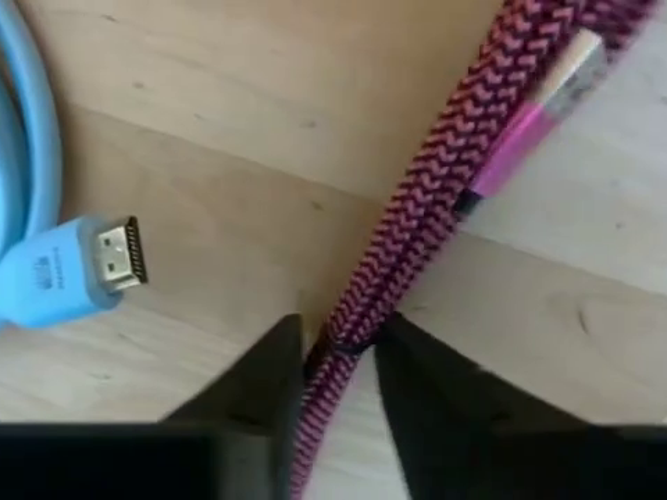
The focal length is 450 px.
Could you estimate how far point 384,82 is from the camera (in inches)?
3.69

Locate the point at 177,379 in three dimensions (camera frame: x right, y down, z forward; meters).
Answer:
(-0.045, 0.037, 0.125)

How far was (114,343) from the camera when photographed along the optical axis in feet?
0.406

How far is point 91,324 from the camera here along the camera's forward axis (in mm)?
123

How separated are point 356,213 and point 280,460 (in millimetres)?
57

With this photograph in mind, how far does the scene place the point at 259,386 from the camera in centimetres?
6.7

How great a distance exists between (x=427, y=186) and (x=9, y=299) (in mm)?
92

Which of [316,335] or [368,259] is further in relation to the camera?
[316,335]

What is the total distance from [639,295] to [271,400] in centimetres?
8.6

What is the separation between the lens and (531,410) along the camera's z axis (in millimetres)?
63

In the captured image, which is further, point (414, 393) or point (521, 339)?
point (521, 339)

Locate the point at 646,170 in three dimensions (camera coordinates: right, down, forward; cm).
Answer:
(6.2, -1.6, 9.4)

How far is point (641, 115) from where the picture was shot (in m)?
0.091

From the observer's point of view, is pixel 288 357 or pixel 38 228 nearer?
pixel 288 357

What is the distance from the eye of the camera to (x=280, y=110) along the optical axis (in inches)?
3.85

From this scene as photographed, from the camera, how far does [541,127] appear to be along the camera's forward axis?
0.082 metres

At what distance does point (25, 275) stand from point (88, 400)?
2.34 inches
